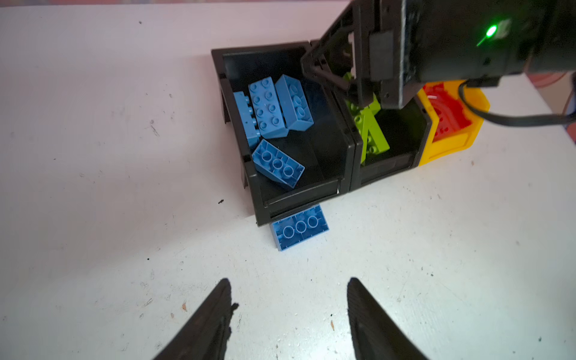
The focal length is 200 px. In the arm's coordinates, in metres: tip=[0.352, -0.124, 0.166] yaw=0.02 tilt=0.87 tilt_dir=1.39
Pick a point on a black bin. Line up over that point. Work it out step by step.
Black bin: at (299, 198)
Where the gripper would land: (257, 276)
Error right in the picture ~ 0.039 m
Error up in the picture ~ 0.076 m
Picture right, in the arm's axes = (cos(yaw), sin(yaw)) = (cos(0.02), sin(0.02)) = (1.000, 0.020)
Picture up, in the arm's axes = (-sin(yaw), cos(yaw)) = (-0.020, 1.000)
Move = error right * picture right + error up * picture up = 0.039 * (1.000, 0.020) + 0.076 * (-0.020, 1.000) = (0.037, 0.077) m
New position = tip + move = (0.352, -0.124) + (0.037, 0.077) = (0.389, -0.047) m
Length of the move = sqrt(0.037**2 + 0.077**2) = 0.085 m
Lined up already (within 0.02 m)? 0.085 >= 0.02, so no
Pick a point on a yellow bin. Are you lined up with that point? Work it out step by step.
Yellow bin: at (445, 149)
Where the gripper would land: (257, 276)
Error right in the picture ~ 0.266 m
Error up in the picture ~ 0.157 m
Picture right, in the arm's axes = (cos(yaw), sin(yaw)) = (cos(0.02), sin(0.02)) = (1.000, 0.020)
Picture up, in the arm's axes = (-sin(yaw), cos(yaw)) = (-0.020, 1.000)
Move = error right * picture right + error up * picture up = 0.266 * (1.000, 0.020) + 0.157 * (-0.020, 1.000) = (0.263, 0.162) m
New position = tip + move = (0.352, -0.124) + (0.263, 0.162) = (0.615, 0.038) m
Length of the move = sqrt(0.263**2 + 0.162**2) = 0.309 m
Lined up (within 0.02 m)? 0.309 >= 0.02, so no
